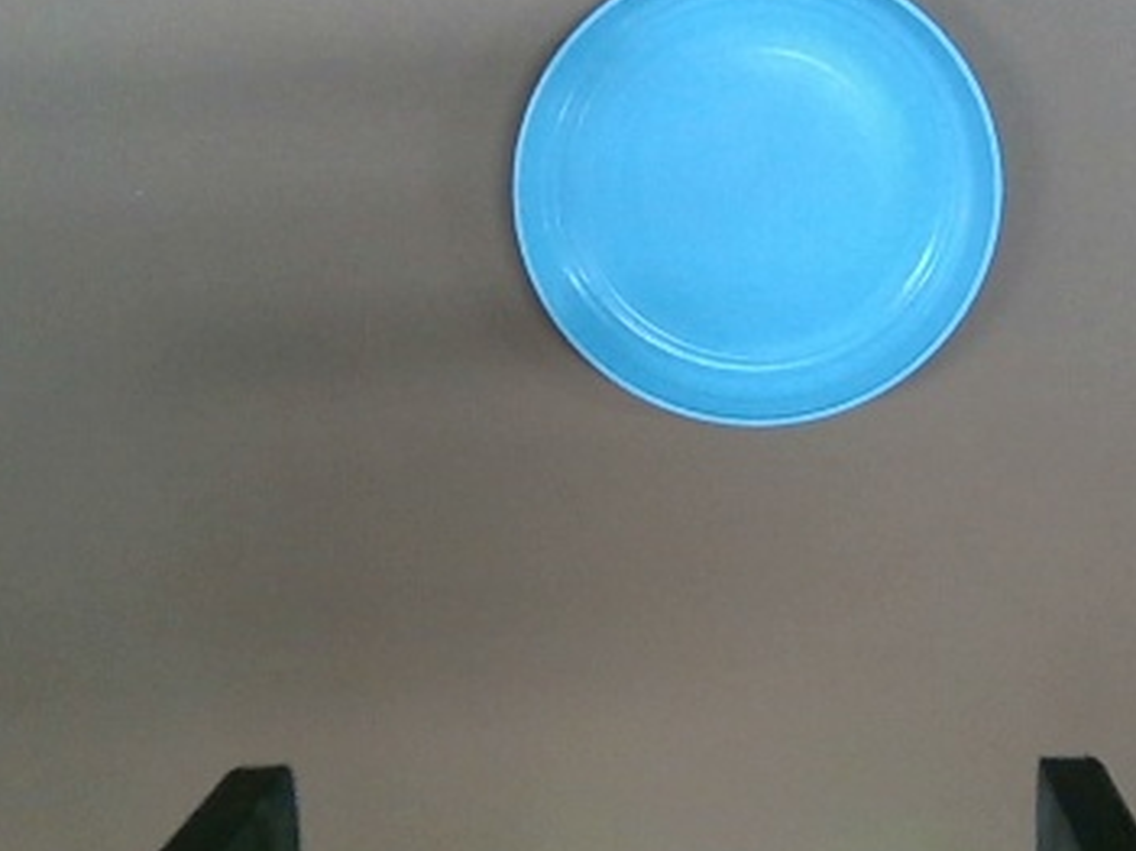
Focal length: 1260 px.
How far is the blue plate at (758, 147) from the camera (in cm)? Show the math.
Actual span: about 19.5 cm
Edge pixels: (516, 187), (1001, 187)
Span in the image = 1001 - 516 = 485 px
Depth = focal length * actual span / span in the image = 1260 * 19.5 / 485 = 50.7 cm
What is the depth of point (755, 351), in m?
0.542
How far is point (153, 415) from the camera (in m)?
0.561
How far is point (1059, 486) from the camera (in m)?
0.571
